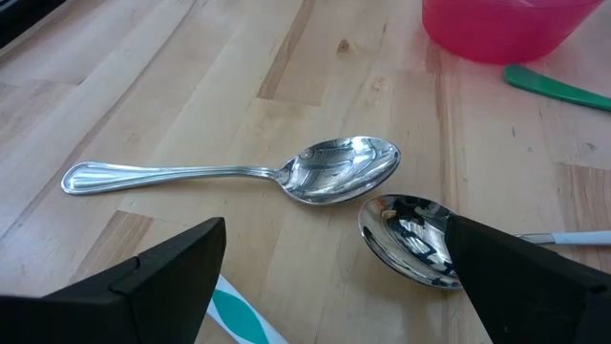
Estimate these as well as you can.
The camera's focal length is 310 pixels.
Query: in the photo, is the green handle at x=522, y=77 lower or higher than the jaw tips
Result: higher
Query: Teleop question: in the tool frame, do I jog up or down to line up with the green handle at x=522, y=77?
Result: up
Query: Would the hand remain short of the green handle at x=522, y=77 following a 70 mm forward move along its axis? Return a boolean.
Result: true
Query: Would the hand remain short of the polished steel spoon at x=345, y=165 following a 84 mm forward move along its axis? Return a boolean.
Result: false
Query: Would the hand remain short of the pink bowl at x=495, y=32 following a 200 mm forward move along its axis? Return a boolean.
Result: false
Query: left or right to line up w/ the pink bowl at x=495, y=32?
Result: right
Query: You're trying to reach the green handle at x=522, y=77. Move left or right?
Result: right
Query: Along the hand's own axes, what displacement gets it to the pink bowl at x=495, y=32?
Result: right 109 mm, up 74 mm, forward 119 mm
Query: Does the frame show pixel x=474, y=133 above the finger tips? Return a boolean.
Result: true
